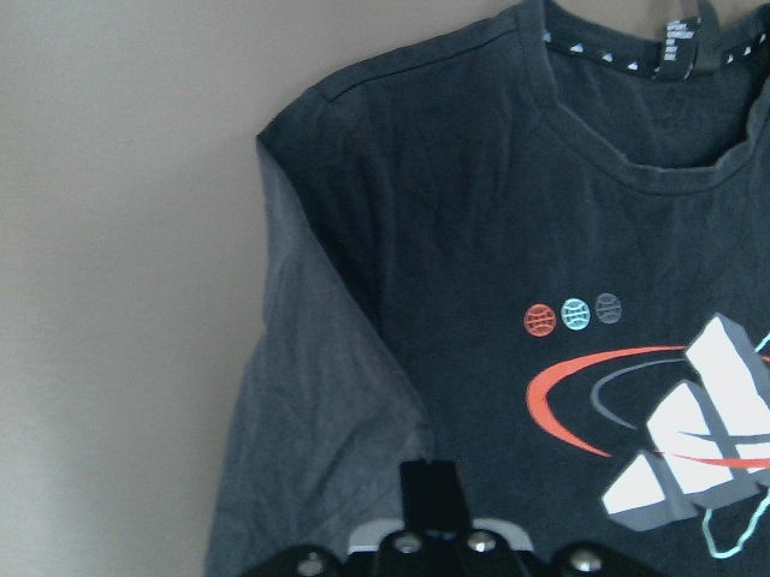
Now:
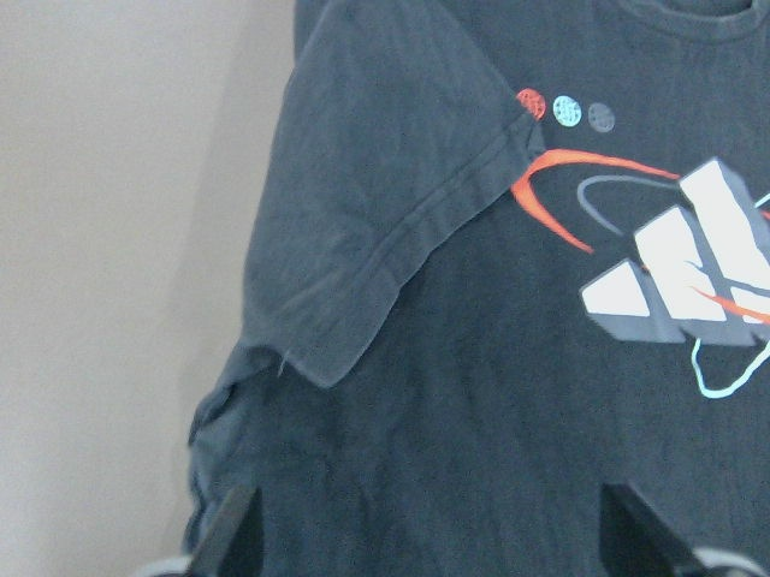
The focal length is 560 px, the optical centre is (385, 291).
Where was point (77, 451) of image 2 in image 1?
out of view
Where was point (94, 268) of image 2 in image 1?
out of view
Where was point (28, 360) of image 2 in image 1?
out of view
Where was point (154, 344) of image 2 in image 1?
out of view
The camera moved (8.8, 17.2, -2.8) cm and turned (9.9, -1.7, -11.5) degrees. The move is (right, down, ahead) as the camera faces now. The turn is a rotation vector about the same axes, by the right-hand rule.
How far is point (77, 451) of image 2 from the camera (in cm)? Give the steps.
Match in image 1: out of view, so can't triangulate
Estimated depth ≈ 20.6 cm
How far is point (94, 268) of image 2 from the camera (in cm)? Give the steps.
Match in image 1: out of view, so can't triangulate
Estimated depth ≈ 22.7 cm
